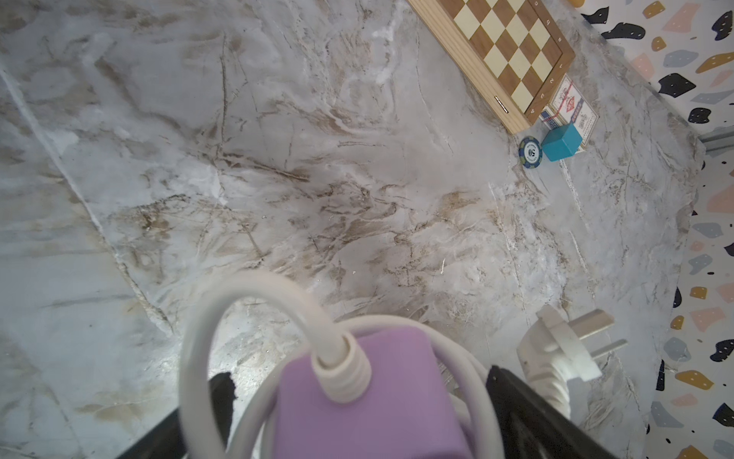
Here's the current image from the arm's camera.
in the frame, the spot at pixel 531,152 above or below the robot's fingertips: Above
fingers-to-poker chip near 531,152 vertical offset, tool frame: 2.9 cm up
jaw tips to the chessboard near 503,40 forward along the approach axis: 29.6 cm
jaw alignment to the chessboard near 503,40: 16.1 cm right, 14.4 cm up
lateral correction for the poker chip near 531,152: Right
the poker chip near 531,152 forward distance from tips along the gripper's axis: 29.5 cm
